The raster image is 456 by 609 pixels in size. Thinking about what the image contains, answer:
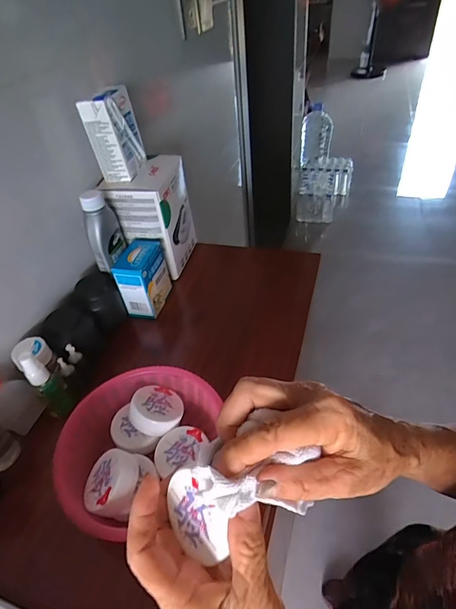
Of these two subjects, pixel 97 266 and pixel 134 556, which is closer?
pixel 134 556

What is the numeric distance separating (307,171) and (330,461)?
2345mm

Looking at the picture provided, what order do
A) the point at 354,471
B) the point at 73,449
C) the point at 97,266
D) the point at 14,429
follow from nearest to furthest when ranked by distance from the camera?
the point at 354,471 < the point at 73,449 < the point at 14,429 < the point at 97,266

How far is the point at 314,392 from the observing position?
0.240m

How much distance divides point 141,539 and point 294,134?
247.9 cm

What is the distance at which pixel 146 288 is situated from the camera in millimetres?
523

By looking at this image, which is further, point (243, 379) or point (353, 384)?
point (353, 384)

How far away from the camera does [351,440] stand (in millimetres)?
220

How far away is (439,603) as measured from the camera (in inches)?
9.50

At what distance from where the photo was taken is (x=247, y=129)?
1.164 metres

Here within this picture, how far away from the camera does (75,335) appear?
482mm

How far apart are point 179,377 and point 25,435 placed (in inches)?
7.75

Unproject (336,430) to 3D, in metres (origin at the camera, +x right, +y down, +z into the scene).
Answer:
(0.062, 0.072, 0.216)

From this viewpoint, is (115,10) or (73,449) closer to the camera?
(73,449)

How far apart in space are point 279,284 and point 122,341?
29.6 cm

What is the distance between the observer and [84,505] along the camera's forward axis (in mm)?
348

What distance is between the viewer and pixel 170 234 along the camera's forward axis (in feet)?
1.873

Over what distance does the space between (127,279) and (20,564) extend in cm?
37.4

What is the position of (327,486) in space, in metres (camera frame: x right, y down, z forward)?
(0.056, 0.103, 0.214)

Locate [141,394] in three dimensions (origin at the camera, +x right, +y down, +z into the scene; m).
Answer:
(-0.095, 0.099, 0.414)

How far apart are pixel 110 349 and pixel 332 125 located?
8.287 feet

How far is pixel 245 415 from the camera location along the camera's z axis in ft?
0.774

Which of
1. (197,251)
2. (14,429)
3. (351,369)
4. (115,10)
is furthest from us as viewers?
(351,369)
